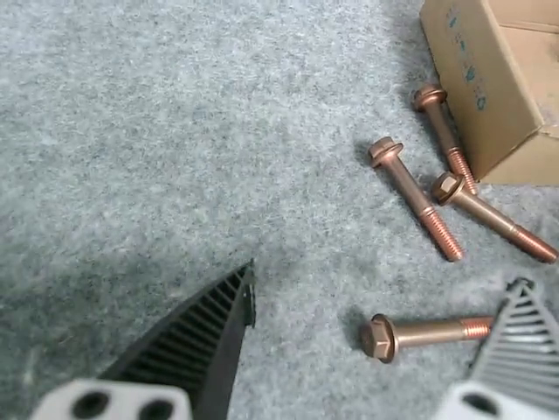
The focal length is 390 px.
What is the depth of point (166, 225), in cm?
17.7
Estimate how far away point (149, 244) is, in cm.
17.2
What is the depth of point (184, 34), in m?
0.239
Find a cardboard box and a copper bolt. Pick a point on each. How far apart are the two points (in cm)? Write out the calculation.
Cardboard box: at (493, 47), depth: about 21.5 cm
Copper bolt: at (385, 150), depth: about 20.6 cm
Offset across the image: about 8.4 cm
Depth offset = 21.5 - 20.6 = 0.9 cm
Total distance = sqrt(offset across the image^2 + depth offset^2) = sqrt(8.4^2 + 0.9^2) = 8.4 cm
